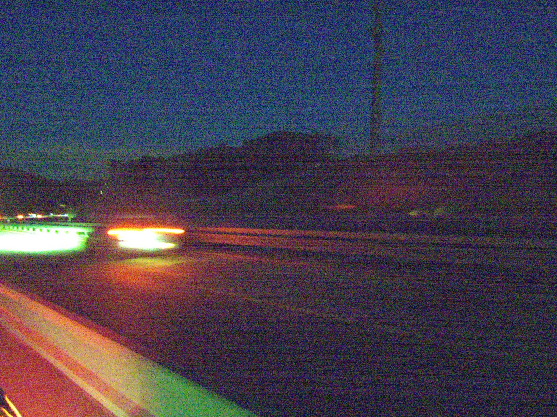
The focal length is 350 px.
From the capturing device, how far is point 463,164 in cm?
7440

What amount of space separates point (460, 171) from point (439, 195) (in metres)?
8.51

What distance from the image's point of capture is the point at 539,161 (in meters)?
66.1

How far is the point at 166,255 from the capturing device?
902 cm

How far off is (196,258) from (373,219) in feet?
204

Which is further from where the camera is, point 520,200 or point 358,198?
point 358,198

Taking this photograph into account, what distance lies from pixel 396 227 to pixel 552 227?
21410 millimetres

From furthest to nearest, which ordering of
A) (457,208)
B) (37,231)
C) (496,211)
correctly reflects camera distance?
(457,208) > (496,211) > (37,231)

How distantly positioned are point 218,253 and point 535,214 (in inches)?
2281

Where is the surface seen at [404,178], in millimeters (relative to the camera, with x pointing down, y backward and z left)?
(-6509, -79696, -28194)

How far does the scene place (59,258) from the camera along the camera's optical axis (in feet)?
37.0

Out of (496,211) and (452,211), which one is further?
(452,211)

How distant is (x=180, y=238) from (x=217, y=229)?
3050 mm

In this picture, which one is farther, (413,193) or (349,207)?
(349,207)

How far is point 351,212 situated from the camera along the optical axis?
74.3m

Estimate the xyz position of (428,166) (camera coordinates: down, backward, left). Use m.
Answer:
(-9.02, -79.44, -33.14)

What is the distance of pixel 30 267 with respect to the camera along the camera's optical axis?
366 inches

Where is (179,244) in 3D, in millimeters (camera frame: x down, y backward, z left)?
(965, -9301, 2694)

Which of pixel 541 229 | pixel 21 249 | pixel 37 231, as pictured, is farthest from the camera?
pixel 541 229

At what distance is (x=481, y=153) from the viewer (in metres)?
74.9

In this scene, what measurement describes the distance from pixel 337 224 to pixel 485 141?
125 feet

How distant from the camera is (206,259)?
11.0 meters

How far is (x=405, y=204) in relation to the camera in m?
71.1
